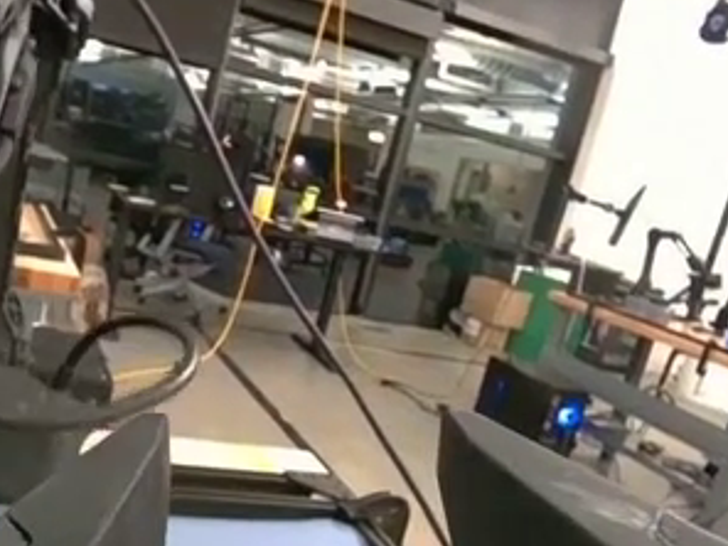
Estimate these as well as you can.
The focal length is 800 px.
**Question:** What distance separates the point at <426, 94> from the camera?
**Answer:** Its depth is about 5.115 m.

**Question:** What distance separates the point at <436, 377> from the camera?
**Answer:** Its depth is about 4.717 m.

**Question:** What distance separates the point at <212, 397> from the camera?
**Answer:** Its depth is about 3.505 m.

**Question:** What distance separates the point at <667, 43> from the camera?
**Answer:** Its depth is about 5.154 m.

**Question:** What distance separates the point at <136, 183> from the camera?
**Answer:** Its depth is about 4.443 m.

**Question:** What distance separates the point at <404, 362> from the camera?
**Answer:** Its depth is about 4.931 m.

